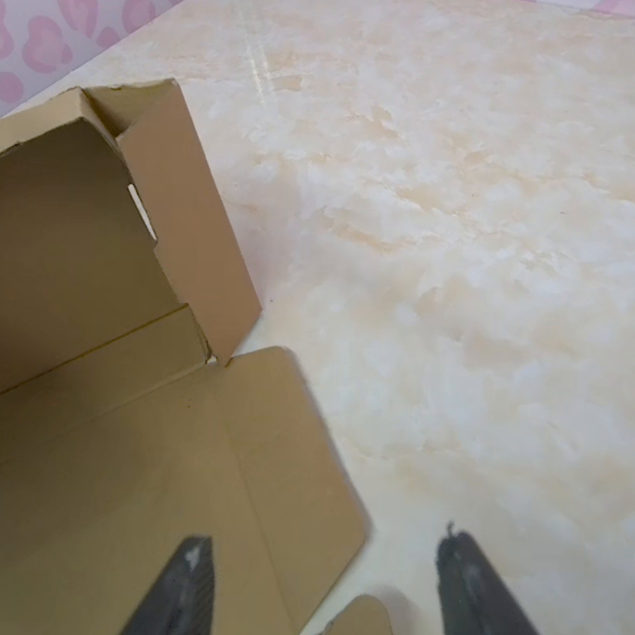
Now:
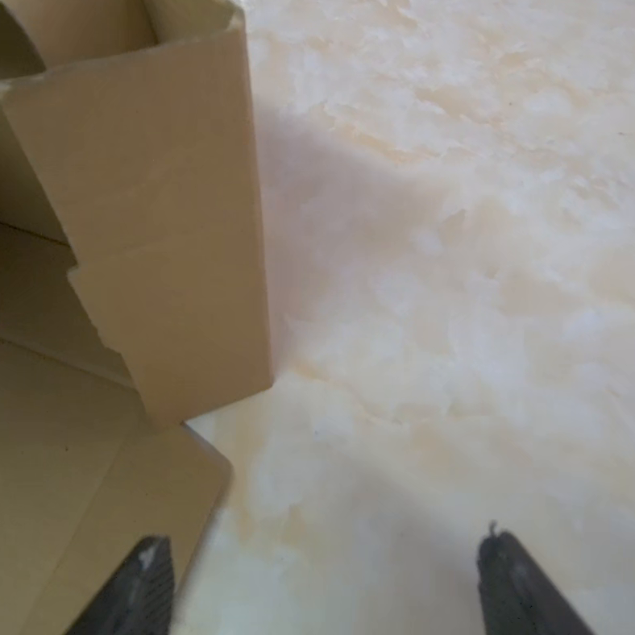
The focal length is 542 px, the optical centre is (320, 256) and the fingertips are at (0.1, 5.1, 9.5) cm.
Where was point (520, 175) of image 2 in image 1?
[480, 254]
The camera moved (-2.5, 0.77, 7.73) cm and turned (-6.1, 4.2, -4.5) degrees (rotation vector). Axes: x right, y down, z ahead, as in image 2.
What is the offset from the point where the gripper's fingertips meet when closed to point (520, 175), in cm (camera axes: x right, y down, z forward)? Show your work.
Same point in image 1: (480, 254)
Lens distortion: small
Corrected for the turn = (480, 254) rotated by (6.1, -4.2, 4.5) degrees = (440, 208)
Parallax in x = 440 - 520 = -80 px
Pixels from centre = 440 - 320 = 120 px
Depth = (focal length * move right - pixels from centre * move ahead) / parallax = (542 * (-2.5) - 120 * 7.73) / (-80) = (-1355 - 927.6) / (-80) = -2282.6 / (-80) = 28.5 cm
Right of the camera ~ 10.6 cm
Down from the camera ~ -4.0 cm
Offset = (right, down, depth) - fingertips = (10.6, -4.0, 28.5) - (0.1, 5.1, 9.5) = (10.5, -9.1, 19.0) cm
Would the fingertips close on that exact spot? no
